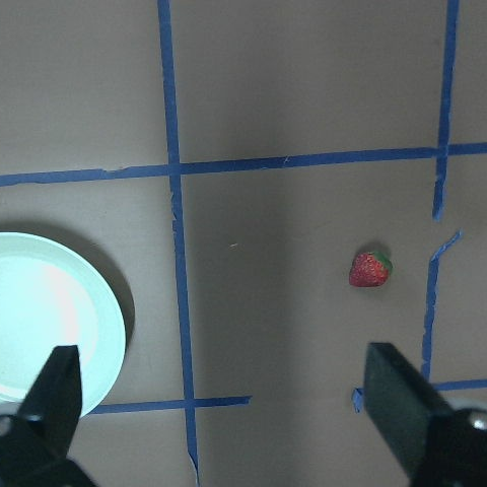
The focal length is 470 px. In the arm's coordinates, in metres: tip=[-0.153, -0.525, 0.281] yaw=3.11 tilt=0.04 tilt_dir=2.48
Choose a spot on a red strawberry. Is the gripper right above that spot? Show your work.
Red strawberry: at (372, 268)
Spot straight below the gripper: (198, 215)
Offset right in the image ≈ 0.152 m
Offset up in the image ≈ -0.046 m
Image right, in the arm's axes = (cos(yaw), sin(yaw)) = (cos(3.11), sin(3.11)) = (-1.000, 0.032)
Image up, in the arm's axes = (-sin(yaw), cos(yaw)) = (-0.032, -1.000)
Move = offset right * image right + offset up * image up = 0.152 * (-1.000, 0.032) + (-0.046) * (-0.032, -1.000) = (-0.151, 0.051) m
Target = tip + move = (-0.153, -0.525) + (-0.151, 0.051) = (-0.304, -0.474) m
Distance to move = sqrt((-0.151)^2 + 0.051^2) = 0.159 m
Lined up (within 0.02 m)? 0.159 >= 0.02, so no
